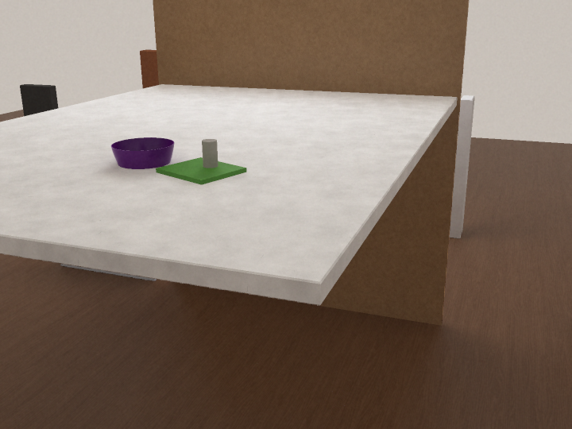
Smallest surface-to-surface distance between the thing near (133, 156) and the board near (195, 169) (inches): 1
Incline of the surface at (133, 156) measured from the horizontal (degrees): 77
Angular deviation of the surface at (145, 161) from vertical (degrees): 16
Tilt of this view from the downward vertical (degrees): 71
